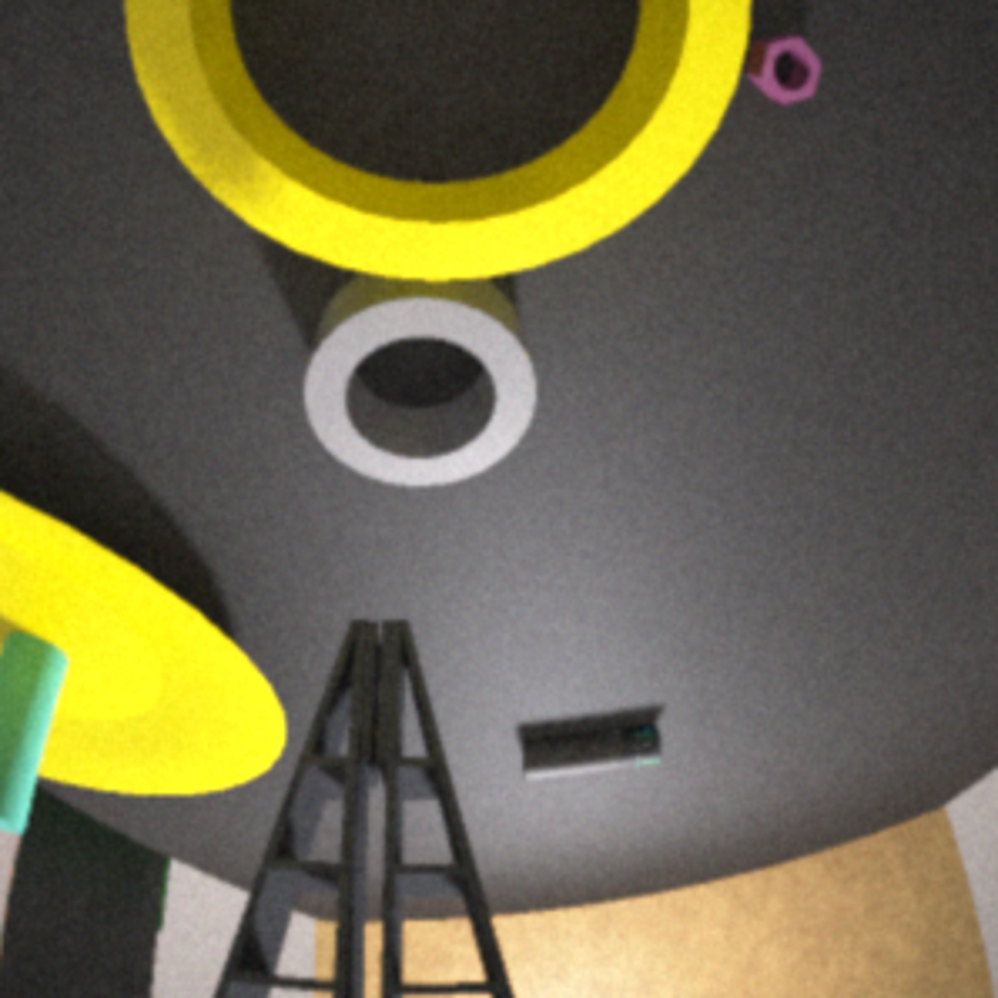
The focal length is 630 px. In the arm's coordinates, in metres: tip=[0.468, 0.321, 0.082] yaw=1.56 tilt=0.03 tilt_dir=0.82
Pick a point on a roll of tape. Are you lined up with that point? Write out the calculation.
Roll of tape: at (420, 430)
Where the gripper would land: (387, 476)
Gap right in the picture ≈ 0.008 m
Gap up in the picture ≈ 0.005 m
Picture right, in the arm's axes = (cos(yaw), sin(yaw)) = (cos(1.56), sin(1.56)) = (0.011, 1.000)
Picture up, in the arm's axes = (-sin(yaw), cos(yaw)) = (-1.000, 0.011)
Move = gap right × picture right + gap up × picture up = 0.008 × (0.011, 1.000) + 0.005 × (-1.000, 0.011) = (-0.005, 0.008) m
New position = tip + move = (0.468, 0.321) + (-0.005, 0.008) = (0.463, 0.329) m
Length of the move = √((-0.005)² + 0.008²) = 0.009 m
Lined up (within 0.02 m)? 0.009 < 0.02, so yes
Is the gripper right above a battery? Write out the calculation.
Battery: at (591, 751)
Where the gripper would land: (387, 476)
Gap right in the picture ≈ 0.087 m
Gap up in the picture ≈ -0.193 m
Picture right, in the arm's axes = (cos(yaw), sin(yaw)) = (cos(1.56), sin(1.56)) = (0.011, 1.000)
Picture up, in the arm's axes = (-sin(yaw), cos(yaw)) = (-1.000, 0.011)
Move = gap right × picture right + gap up × picture up = 0.087 × (0.011, 1.000) + (-0.193) × (-1.000, 0.011) = (0.194, 0.085) m
New position = tip + move = (0.468, 0.321) + (0.194, 0.085) = (0.662, 0.406) m
Length of the move = √(0.194² + 0.085²) = 0.212 m
Lined up (within 0.02 m)? 0.212 ≥ 0.02, so no
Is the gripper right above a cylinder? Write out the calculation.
Cylinder: at (11, 731)
Where the gripper would land: (387, 476)
Gap right in the picture ≈ -0.153 m
Gap up in the picture ≈ -0.100 m
Picture right, in the arm's axes = (cos(yaw), sin(yaw)) = (cos(1.56), sin(1.56)) = (0.011, 1.000)
Picture up, in the arm's axes = (-sin(yaw), cos(yaw)) = (-1.000, 0.011)
Move = gap right × picture right + gap up × picture up = -0.153 × (0.011, 1.000) + (-0.100) × (-1.000, 0.011) = (0.098, -0.154) m
New position = tip + move = (0.468, 0.321) + (0.098, -0.154) = (0.566, 0.167) m
Length of the move = √(0.098² + (-0.154)²) = 0.183 m
Lined up (within 0.02 m)? 0.183 ≥ 0.02, so no
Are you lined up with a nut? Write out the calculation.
Nut: at (798, 75)
Where the gripper would land: (387, 476)
Gap right in the picture ≈ 0.086 m
Gap up in the picture ≈ 0.094 m
Picture right, in the arm's axes = (cos(yaw), sin(yaw)) = (cos(1.56), sin(1.56)) = (0.011, 1.000)
Picture up, in the arm's axes = (-sin(yaw), cos(yaw)) = (-1.000, 0.011)
Move = gap right × picture right + gap up × picture up = 0.086 × (0.011, 1.000) + 0.094 × (-1.000, 0.011) = (-0.093, 0.087) m
New position = tip + move = (0.468, 0.321) + (-0.093, 0.087) = (0.375, 0.408) m
Length of the move = √((-0.093)² + 0.087²) = 0.127 m
Lined up (within 0.02 m)? 0.127 ≥ 0.02, so no
